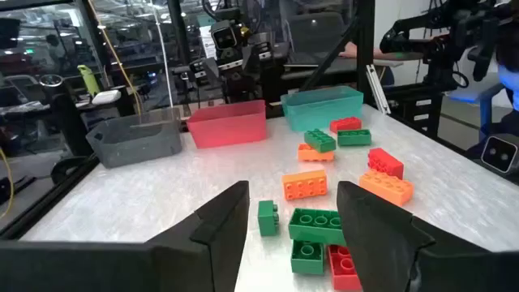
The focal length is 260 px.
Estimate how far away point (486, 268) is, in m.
0.039
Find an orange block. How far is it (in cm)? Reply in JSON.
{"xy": [306, 186], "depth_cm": 38.4}
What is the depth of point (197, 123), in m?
0.594
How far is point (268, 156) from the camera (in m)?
0.536
